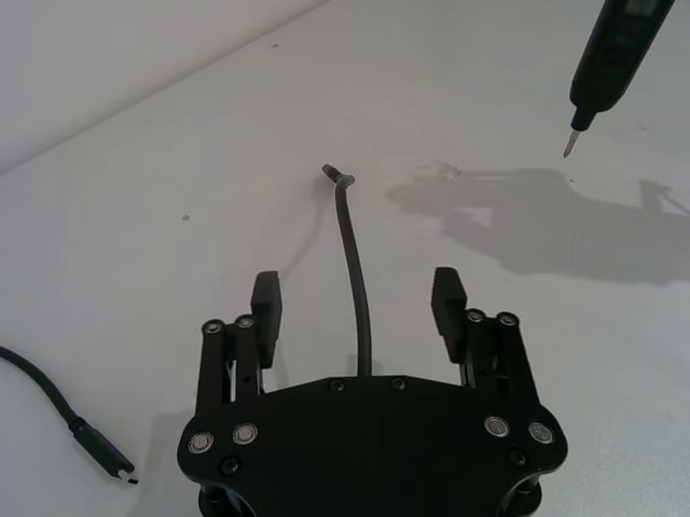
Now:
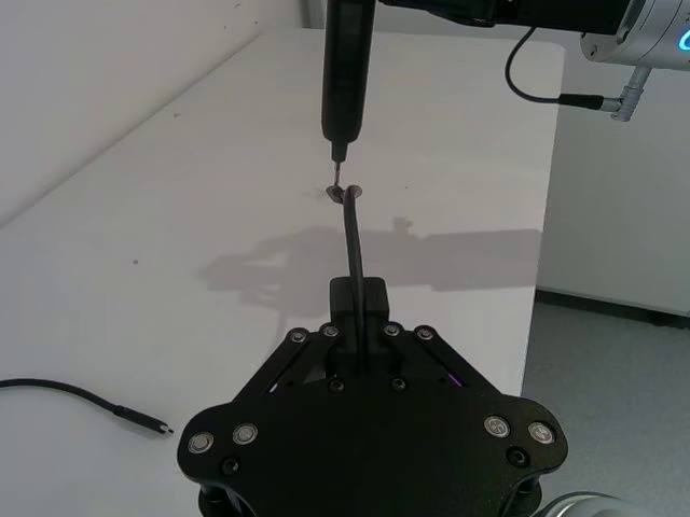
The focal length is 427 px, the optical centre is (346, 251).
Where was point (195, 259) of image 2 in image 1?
[262, 233]
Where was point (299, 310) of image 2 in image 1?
[393, 341]
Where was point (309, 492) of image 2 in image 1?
on the gripper
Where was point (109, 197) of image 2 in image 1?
[175, 134]
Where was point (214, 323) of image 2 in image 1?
hidden
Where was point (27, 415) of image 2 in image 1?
out of view
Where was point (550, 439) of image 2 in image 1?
on the gripper
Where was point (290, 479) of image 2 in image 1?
on the gripper
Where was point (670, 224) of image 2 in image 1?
out of view
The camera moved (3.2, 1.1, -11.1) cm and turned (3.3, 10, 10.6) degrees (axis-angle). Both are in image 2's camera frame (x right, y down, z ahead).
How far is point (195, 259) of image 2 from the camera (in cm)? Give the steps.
Match in image 1: (262, 233)
Lens distortion: small
Without the rotation = (262, 233) rotated by (-3.3, -10, -10.6) degrees = (182, 281)
Parallax in y = 281 − 259 = 22 px
Pixels from centre = 281 − 251 = 30 px
Depth = (focal length × move down − pixels from centre × move ahead) ÷ parallax = (427 × 1.1 − 30 × (-11.1)) ÷ 22 = (469.7 − (-333)) ÷ 22 = 802.7 ÷ 22 = 36.5 cm
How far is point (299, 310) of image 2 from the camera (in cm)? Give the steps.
Match in image 1: (393, 341)
Lens distortion: small
Without the rotation = (393, 341) rotated by (-3.3, -10, -10.6) degrees = (337, 363)
Parallax in y = 363 − 310 = 53 px
Pixels from centre = 363 − 251 = 112 px
Depth = (focal length × move down − pixels from centre × move ahead) ÷ parallax = (427 × 1.1 − 112 × (-11.1)) ÷ 53 = (469.7 − (-1243.2)) ÷ 53 = 1712.9 ÷ 53 = 32.3 cm
